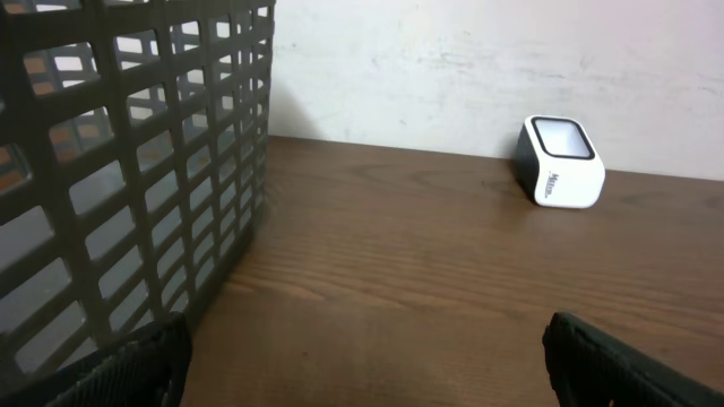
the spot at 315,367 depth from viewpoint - 0.266 m.
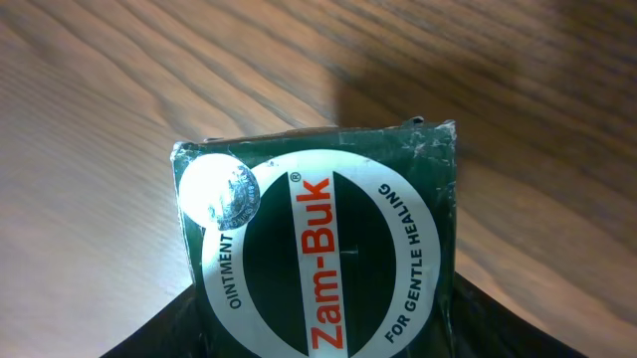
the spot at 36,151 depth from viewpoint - 0.178 m.
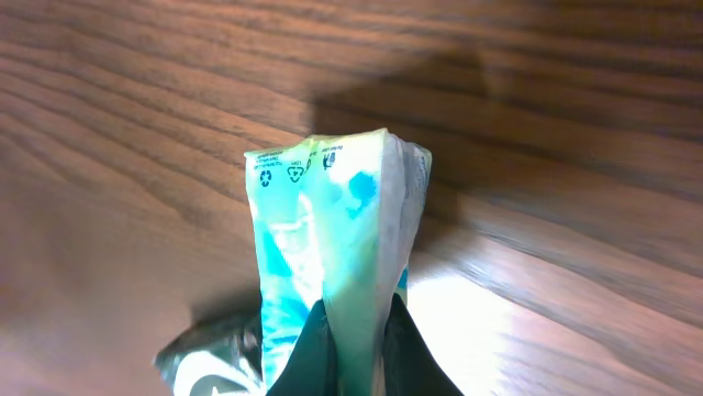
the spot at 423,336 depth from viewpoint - 0.134 m.
